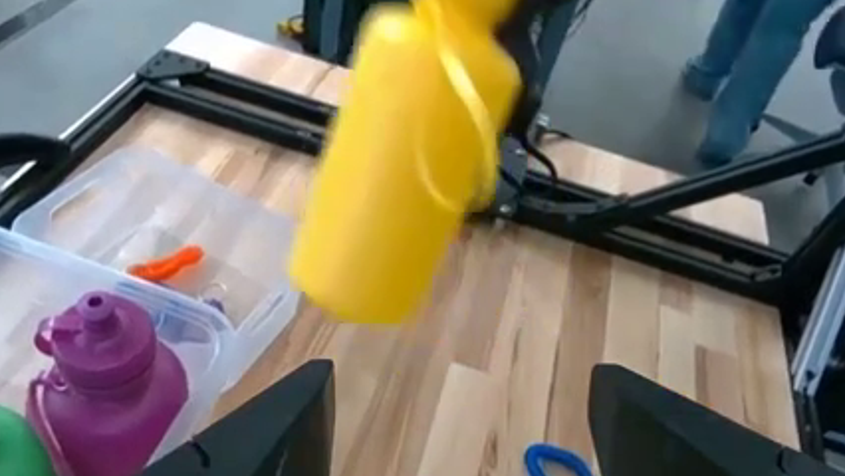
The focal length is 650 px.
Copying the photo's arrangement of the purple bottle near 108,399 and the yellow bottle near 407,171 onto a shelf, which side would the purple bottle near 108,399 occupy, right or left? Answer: left
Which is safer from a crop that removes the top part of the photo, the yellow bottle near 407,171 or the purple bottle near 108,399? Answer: the purple bottle
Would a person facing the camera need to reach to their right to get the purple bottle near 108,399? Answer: yes
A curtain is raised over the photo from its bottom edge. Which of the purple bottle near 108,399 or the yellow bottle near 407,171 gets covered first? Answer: the purple bottle
